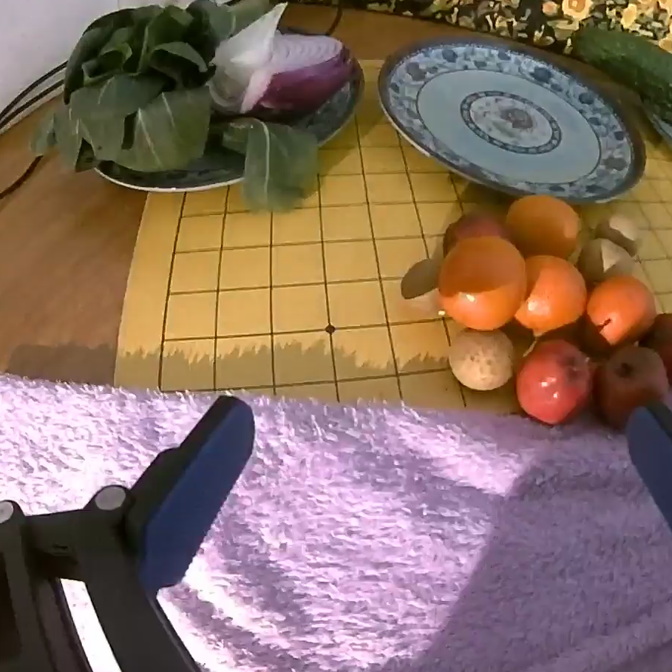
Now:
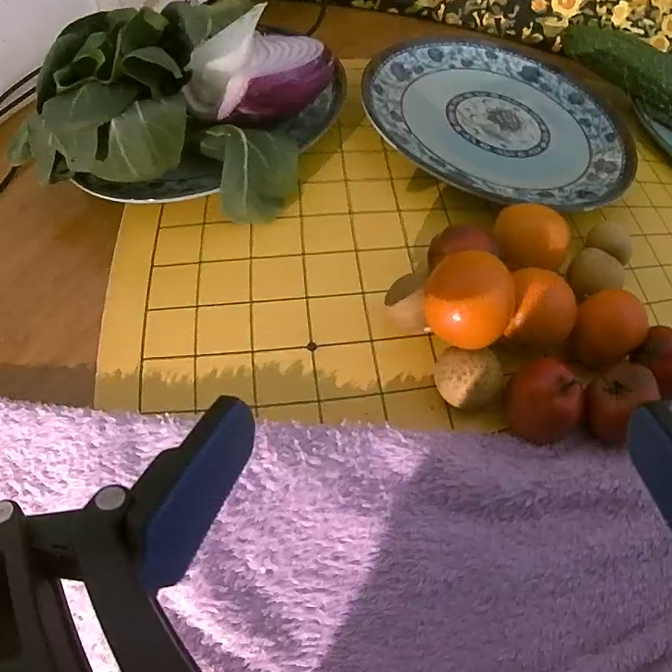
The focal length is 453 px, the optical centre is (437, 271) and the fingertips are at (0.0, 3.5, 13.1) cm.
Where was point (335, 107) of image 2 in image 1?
[352, 104]
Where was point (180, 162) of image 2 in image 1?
[204, 153]
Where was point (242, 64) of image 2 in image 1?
[265, 60]
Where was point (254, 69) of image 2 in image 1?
[276, 65]
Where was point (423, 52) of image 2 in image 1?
[438, 53]
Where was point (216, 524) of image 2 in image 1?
[231, 500]
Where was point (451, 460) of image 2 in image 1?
[464, 438]
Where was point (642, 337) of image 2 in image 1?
[650, 323]
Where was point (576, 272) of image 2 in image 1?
[586, 261]
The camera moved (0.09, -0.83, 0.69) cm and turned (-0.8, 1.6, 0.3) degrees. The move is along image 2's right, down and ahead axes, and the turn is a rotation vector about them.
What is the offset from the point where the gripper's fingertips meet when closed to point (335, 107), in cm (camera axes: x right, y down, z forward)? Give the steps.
In image 1: (352, 104)
Lens distortion: small
With the camera's turn undone = (352, 104) rotated by (0.8, -1.6, -0.3) degrees = (337, 96)
Disparity in y = 96 - 107 = -11 px
Pixels from centre = 96 - 271 = -175 px
Depth = (focal length * move down - pixels from centre * move ahead) / disparity = (453 * (-0.83) - (-175) * 0.69) / (-11) = (-375.99 - (-120.75)) / (-11) = -255.24 / (-11) = 23.2 cm
Right of the camera ~ -5.6 cm
Down from the camera ~ -9.0 cm
From the fingertips = (right, down, depth) - fingertips = (-5.6, -9.0, 23.2) - (0.0, 3.5, 13.1) = (-5.6, -12.5, 10.1) cm
Between the fingers? no
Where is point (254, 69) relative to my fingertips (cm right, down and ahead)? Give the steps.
In image 1: (276, 65)
Lens distortion: large, but it mostly cancels out here
With the camera's turn undone = (276, 65) rotated by (0.8, -1.6, -0.3) degrees = (259, 56)
Disparity in y = 56 - 69 = -13 px
Pixels from centre = 56 - 271 = -215 px
Depth = (focal length * move down - pixels from centre * move ahead) / disparity = (453 * (-0.83) - (-215) * 0.69) / (-13) = (-375.99 - (-148.35)) / (-13) = -227.64 / (-13) = 17.5 cm
Right of the camera ~ -8.1 cm
Down from the camera ~ -9.0 cm
From the fingertips = (right, down, depth) - fingertips = (-8.1, -9.0, 17.5) - (0.0, 3.5, 13.1) = (-8.1, -12.5, 4.4) cm
Between the fingers? no
